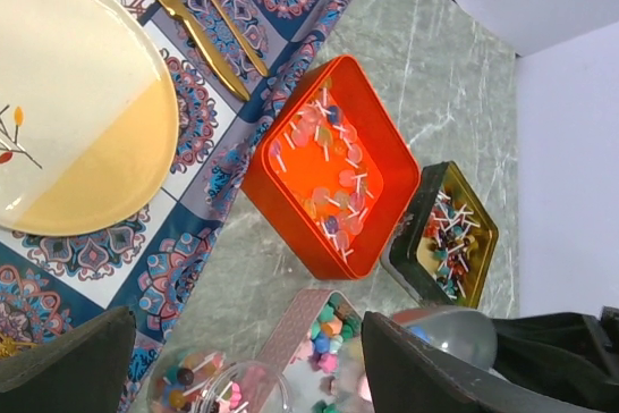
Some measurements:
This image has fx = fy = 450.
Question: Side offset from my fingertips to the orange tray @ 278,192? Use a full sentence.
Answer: To line the gripper up with the orange tray @ 278,192, it needs to move 1.5cm right.

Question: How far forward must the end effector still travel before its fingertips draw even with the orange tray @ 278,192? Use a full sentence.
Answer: Looking down the gripper's axis, the fingertips are behind the orange tray @ 278,192 by 24.3cm.

